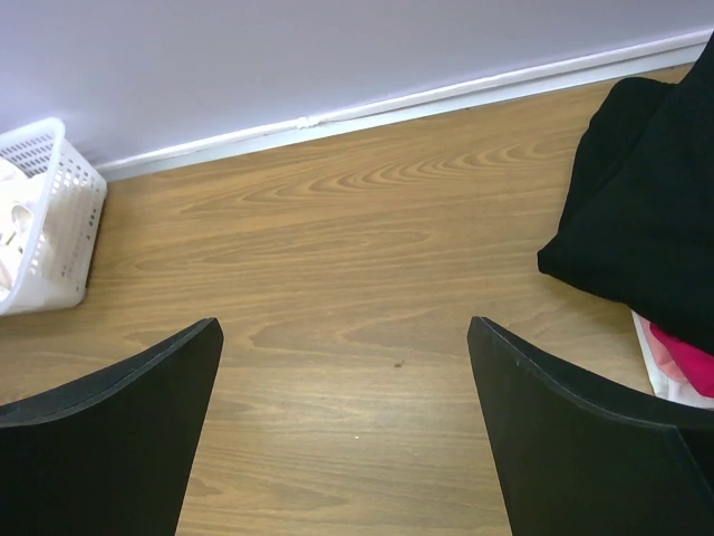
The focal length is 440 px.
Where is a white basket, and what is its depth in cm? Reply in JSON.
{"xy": [50, 281], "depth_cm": 52.5}
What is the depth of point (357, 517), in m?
0.369
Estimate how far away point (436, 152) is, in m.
0.451
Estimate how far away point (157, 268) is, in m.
0.554
